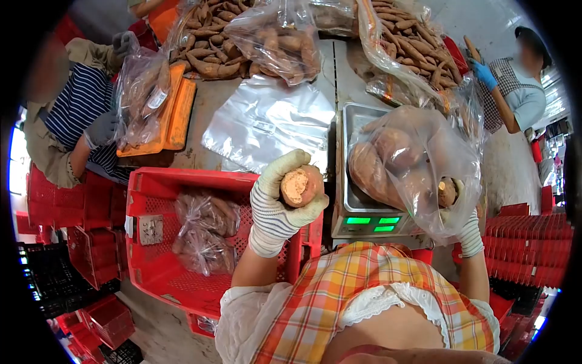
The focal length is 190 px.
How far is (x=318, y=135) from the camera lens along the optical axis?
0.495 metres

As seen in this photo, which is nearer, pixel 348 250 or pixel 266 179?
pixel 266 179

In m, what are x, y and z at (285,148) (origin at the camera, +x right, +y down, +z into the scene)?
(-0.024, -0.084, 0.463)

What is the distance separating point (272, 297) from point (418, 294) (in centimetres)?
20.8

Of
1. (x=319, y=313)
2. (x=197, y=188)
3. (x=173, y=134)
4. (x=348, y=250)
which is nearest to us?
(x=319, y=313)

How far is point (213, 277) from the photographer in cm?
63.5

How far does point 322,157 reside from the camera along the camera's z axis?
50.0 cm

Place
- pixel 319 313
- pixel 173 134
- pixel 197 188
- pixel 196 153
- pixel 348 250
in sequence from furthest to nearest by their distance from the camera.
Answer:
pixel 197 188 → pixel 196 153 → pixel 173 134 → pixel 348 250 → pixel 319 313

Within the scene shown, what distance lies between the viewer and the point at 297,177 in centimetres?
19.6

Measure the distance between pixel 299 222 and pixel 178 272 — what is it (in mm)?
667

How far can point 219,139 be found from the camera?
1.545 ft

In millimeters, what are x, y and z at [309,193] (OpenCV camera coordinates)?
(15, 13, 197)

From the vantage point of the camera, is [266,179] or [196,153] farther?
[196,153]

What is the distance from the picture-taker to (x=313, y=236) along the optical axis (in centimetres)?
43.4

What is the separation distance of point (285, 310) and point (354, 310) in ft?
0.279

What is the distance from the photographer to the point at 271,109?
19.33 inches

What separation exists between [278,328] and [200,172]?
0.404m

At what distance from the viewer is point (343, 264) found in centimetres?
26.1

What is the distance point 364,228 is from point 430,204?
0.778 feet

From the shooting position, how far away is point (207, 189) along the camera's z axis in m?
0.655

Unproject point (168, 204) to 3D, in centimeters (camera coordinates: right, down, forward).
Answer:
(-53.5, 9.5, 65.3)

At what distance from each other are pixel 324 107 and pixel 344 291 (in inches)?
18.26
